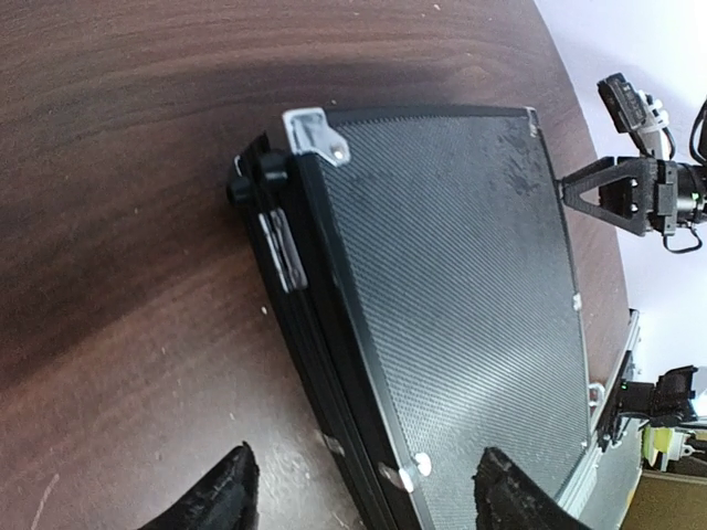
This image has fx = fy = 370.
Estimate depth: pixel 461,21. (in cm) Leave out the unit. Answer: 29.4
Distance from camera: which is greater, pixel 665,342 or pixel 249,127? Answer: pixel 665,342
Depth estimate for pixel 117,156, please. (in cm) Leave out the unit. Answer: 13.2
What's the distance from my viewpoint to pixel 123,95 (cm)? Leave out the unit. Answer: 13.2
i need the depth for pixel 219,382
(in cm) Leave out the unit. Answer: 15.5
